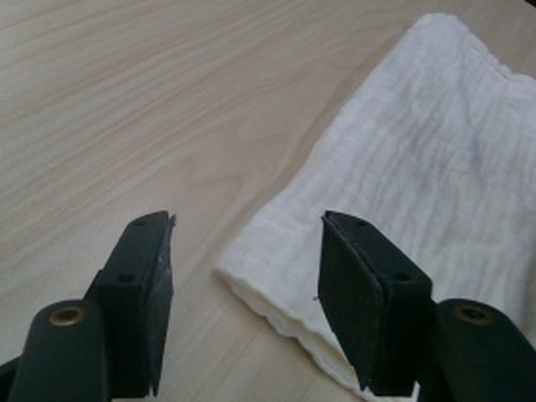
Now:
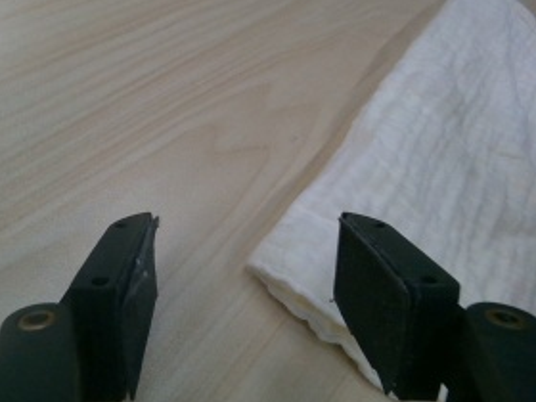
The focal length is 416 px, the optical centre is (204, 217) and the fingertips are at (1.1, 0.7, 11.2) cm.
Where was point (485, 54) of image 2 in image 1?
[439, 81]
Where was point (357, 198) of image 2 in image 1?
[312, 210]
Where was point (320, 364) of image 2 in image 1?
[290, 370]
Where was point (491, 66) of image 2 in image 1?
[444, 91]
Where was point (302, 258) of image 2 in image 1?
[260, 260]
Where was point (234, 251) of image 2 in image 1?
[206, 268]
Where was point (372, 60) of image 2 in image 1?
[334, 90]
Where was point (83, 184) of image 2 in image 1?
[73, 217]
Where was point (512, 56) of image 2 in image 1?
[465, 82]
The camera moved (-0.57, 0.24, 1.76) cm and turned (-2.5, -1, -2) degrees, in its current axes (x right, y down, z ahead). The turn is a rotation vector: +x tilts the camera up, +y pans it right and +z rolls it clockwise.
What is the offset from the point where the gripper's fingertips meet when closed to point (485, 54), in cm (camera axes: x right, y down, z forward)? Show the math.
Same point in image 1: (439, 81)
Lens distortion: small
With the camera's turn undone = (439, 81) rotated by (2.5, 1, 2) degrees = (457, 68)
Parallax in x = 457 - 485 = -28 px
Pixels from centre = 457 - 204 = 253 px
Depth = (focal length * move right - pixels from centre * move ahead) / parallax = (416 * (-0.57) - 253 * 1.76) / (-28) = (-237.12 - 445.28) / (-28) = -682.4 / (-28) = 24.4 cm
Right of the camera ≈ 16.7 cm
Down from the camera ≈ -9.7 cm
Offset = (right, down, depth) - fingertips = (16.7, -9.7, 24.4) - (1.1, 0.7, 11.2) = (15.6, -10.4, 13.2) cm
Would closing now pinch that exact spot? no
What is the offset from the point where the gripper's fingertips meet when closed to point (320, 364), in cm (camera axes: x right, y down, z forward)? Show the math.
Same point in image 1: (290, 370)
Lens distortion: small
With the camera's turn undone = (290, 370) rotated by (2.5, 1, 2) degrees = (291, 353)
Parallax in x = 291 - 320 = -29 px
Pixels from centre = 291 - 204 = 87 px
Depth = (focal length * move right - pixels from centre * move ahead) / parallax = (416 * (-0.57) - 87 * 1.76) / (-29) = (-237.12 - 153.12) / (-29) = -390.24 / (-29) = 13.5 cm
Right of the camera = (x - centre x) * depth / focal length = (320 - 204) * 13.5 / 416 = 3.8 cm
Down from the camera = (y - centre y) * depth / focal length = (364 - 217) * 13.5 / 416 = 4.8 cm
Offset = (right, down, depth) - fingertips = (3.8, 4.8, 13.5) - (1.1, 0.7, 11.2) = (2.7, 4.1, 2.3) cm
Would closing now pinch that exact spot? no
